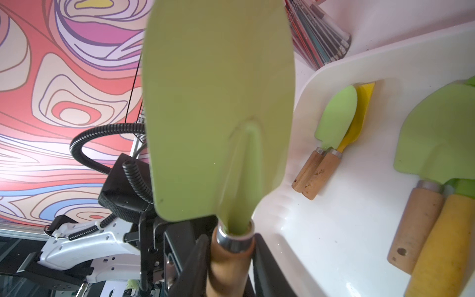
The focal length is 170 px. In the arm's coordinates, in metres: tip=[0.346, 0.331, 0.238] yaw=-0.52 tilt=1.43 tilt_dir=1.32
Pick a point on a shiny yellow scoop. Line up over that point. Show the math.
Shiny yellow scoop: at (365, 89)
Spot straight below the gripper: (419, 286)
Gap right in the image: about 0.089 m (measured parallel to the ground, though from here the point appears left of the landing spot)
Gap up in the image: about 0.209 m
Image right, in the arm's axes = (cos(yaw), sin(yaw)) = (cos(-0.52), sin(-0.52)) = (0.868, -0.497)
Image up, in the arm's axes = (-sin(yaw), cos(yaw)) = (0.497, 0.868)
Move = gap right * image right + gap up * image up = 0.089 * (0.868, -0.497) + 0.209 * (0.497, 0.868) = (0.181, 0.137) m
New position = tip + move = (0.346, 0.331) + (0.181, 0.137) = (0.527, 0.468) m
Length of the move = sqrt(0.181^2 + 0.137^2) = 0.227 m
Lined up before the move (within 0.02 m)? 0.227 >= 0.02, so no
